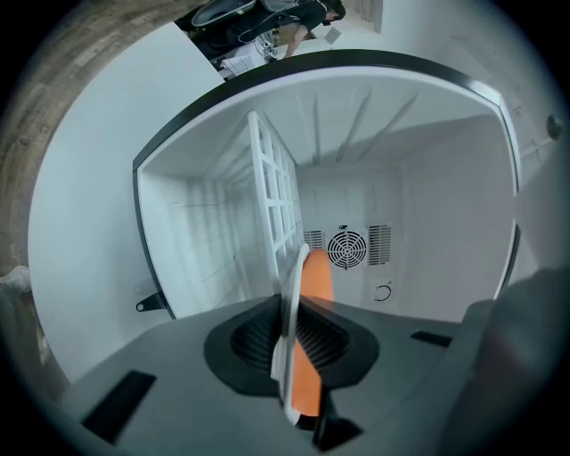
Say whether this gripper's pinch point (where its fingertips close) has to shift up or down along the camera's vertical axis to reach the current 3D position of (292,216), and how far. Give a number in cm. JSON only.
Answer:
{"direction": "up", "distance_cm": 7.0}

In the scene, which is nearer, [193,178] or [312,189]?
[193,178]

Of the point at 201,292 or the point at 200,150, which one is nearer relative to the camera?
the point at 200,150

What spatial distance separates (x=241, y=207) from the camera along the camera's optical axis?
0.31 m

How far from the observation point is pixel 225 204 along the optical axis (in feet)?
0.91

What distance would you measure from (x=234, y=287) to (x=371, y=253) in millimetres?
313

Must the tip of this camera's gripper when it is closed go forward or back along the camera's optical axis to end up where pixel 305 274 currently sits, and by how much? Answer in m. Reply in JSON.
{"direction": "forward", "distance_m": 0.022}

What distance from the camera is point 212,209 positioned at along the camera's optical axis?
241 millimetres

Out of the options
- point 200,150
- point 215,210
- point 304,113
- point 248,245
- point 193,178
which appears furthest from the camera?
point 248,245

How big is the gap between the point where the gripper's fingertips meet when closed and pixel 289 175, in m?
0.14

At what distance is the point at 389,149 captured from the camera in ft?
0.50

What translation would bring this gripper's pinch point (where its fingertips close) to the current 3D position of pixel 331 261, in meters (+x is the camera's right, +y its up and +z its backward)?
(0.092, -0.015, -0.170)

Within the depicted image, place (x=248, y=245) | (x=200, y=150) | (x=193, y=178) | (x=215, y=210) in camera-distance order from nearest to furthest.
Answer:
(x=200, y=150) < (x=193, y=178) < (x=215, y=210) < (x=248, y=245)

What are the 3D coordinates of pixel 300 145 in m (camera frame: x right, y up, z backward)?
(0.018, 0.104, -0.150)

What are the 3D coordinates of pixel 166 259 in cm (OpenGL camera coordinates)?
(-16.7, -4.2, -15.1)

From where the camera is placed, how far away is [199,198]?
0.21 m

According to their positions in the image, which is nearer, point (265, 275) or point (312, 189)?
point (312, 189)

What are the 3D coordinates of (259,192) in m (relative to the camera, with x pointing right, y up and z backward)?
(-0.019, 0.026, -0.093)

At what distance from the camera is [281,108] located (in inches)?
3.18

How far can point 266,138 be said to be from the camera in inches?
3.95

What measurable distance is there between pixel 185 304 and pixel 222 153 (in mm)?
224

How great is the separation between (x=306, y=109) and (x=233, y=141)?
7.6 cm

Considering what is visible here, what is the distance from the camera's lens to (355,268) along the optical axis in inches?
10.64

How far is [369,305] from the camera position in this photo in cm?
27.7

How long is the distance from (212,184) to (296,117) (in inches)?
8.19

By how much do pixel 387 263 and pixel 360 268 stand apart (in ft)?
0.21

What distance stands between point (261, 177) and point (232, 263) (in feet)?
0.81
